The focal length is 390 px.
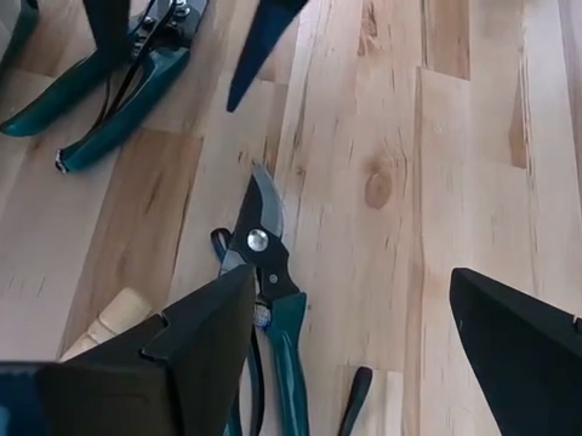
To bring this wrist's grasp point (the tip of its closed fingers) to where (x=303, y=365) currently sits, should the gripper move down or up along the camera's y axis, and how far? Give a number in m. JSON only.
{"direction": "down", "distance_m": 0.057}

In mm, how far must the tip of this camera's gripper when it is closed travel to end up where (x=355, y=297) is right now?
117

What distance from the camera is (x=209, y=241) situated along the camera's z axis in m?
0.22

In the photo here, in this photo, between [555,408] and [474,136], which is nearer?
[555,408]

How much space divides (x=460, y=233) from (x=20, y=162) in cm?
25.5

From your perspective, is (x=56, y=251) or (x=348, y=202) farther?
(x=348, y=202)

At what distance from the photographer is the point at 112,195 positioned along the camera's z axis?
0.22m

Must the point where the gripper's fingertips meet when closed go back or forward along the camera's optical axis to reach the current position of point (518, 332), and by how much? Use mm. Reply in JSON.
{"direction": "back", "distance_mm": 35}

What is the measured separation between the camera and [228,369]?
0.09 metres

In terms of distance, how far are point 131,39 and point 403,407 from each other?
0.848 feet

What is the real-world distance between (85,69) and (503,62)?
292 mm

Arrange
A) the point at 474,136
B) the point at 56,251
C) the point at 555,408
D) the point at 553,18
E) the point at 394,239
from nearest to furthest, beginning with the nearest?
1. the point at 555,408
2. the point at 56,251
3. the point at 394,239
4. the point at 474,136
5. the point at 553,18

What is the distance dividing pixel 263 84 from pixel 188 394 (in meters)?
0.22

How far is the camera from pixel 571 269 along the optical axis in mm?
251

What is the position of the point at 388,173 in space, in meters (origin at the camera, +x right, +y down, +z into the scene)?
(0.063, -0.028, 0.249)

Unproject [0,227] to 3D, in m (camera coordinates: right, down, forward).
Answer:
(-0.143, 0.005, 0.203)

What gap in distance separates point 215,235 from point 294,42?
145mm

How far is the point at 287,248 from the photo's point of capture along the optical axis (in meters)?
0.22

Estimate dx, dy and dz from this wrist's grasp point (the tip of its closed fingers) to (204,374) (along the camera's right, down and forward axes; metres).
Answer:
(-0.034, 0.009, -0.035)

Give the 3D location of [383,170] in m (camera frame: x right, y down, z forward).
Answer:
(0.060, -0.031, 0.249)

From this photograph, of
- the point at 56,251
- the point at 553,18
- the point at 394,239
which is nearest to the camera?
the point at 56,251

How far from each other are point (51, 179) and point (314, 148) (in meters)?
0.15

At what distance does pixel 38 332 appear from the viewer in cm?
19.1

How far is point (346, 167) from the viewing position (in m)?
0.24

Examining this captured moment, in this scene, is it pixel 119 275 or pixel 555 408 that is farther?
pixel 119 275

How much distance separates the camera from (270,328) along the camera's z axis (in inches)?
7.71

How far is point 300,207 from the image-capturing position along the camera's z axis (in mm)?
232
